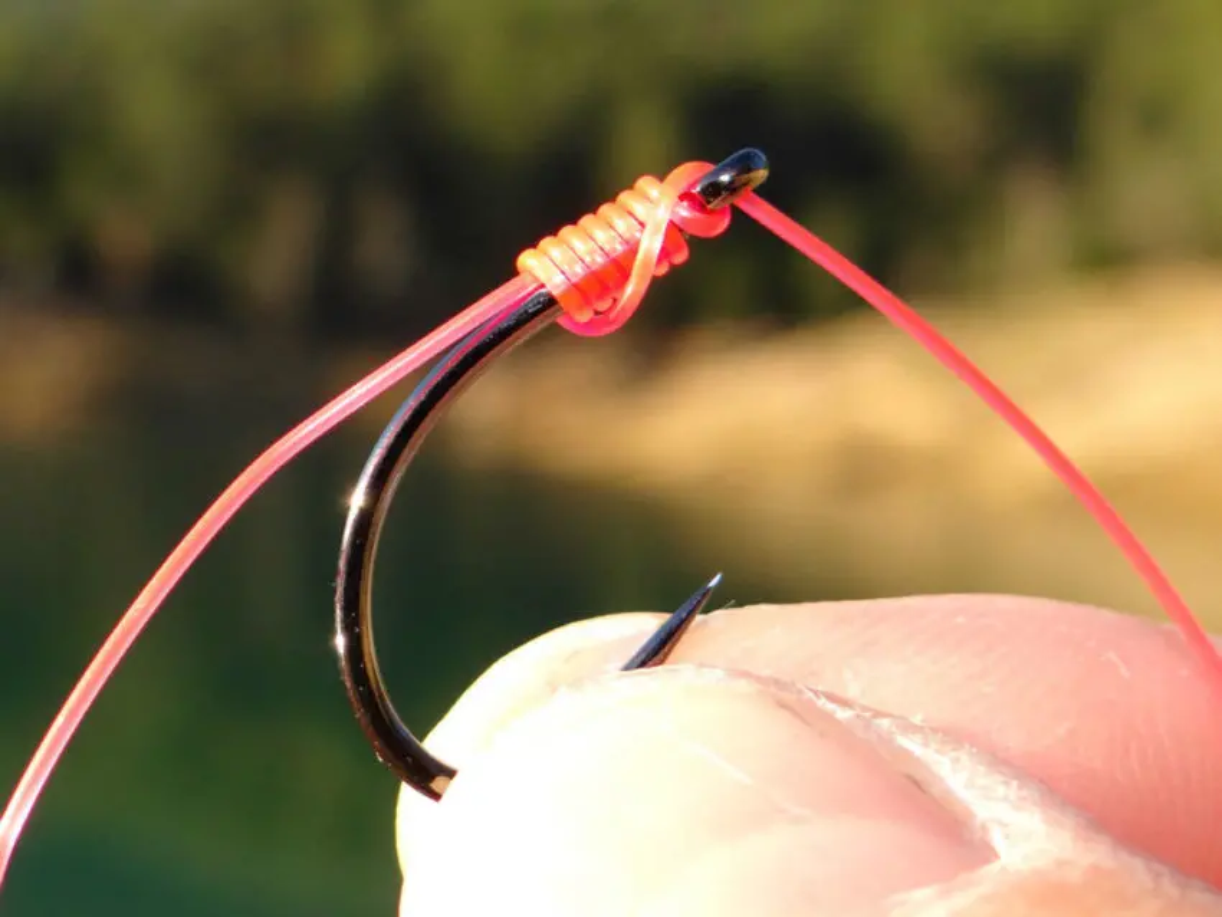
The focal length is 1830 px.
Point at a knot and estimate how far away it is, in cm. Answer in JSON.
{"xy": [623, 250], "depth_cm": 7.6}
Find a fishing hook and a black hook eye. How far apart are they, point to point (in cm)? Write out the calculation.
Fishing hook: at (393, 472), depth ≈ 8.0 cm
Black hook eye: at (732, 178), depth ≈ 7.5 cm
Difference in the image plane ≈ 1.9 cm
Depth difference = 8.0 − 7.5 = 0.5 cm
Total distance = √(difference in the image plane² + depth difference²) = √(1.9² + 0.5²) = 2.0 cm
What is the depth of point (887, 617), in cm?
9.8
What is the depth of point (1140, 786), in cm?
8.9
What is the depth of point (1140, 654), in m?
0.094
